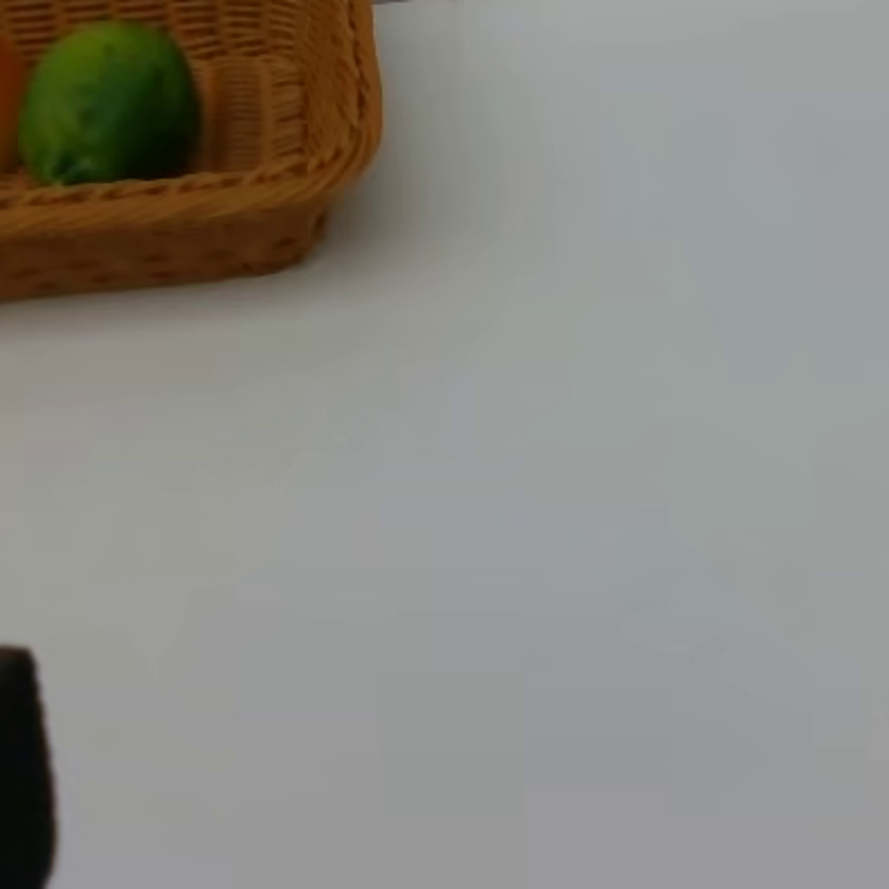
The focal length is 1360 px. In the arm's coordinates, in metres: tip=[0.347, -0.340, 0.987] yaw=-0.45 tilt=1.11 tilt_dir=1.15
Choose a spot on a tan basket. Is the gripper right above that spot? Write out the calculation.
Tan basket: at (73, 234)
Where the gripper would land: below the image
Gap right in the image ≈ -0.166 m
Gap up in the image ≈ 0.280 m
Image right, in the arm's axes = (cos(yaw), sin(yaw)) = (cos(-0.45), sin(-0.45)) = (0.900, -0.435)
Image up, in the arm's axes = (-sin(yaw), cos(yaw)) = (0.435, 0.900)
Move = gap right × image right + gap up × image up = -0.166 × (0.900, -0.435) + 0.280 × (0.435, 0.900) = (-0.028, 0.324) m
Target = tip + move = (0.347, -0.340) + (-0.028, 0.324) = (0.319, -0.016) m
Length of the move = √((-0.028)² + 0.324²) = 0.325 m
Lined up (within 0.02 m)? 0.325 ≥ 0.02, so no
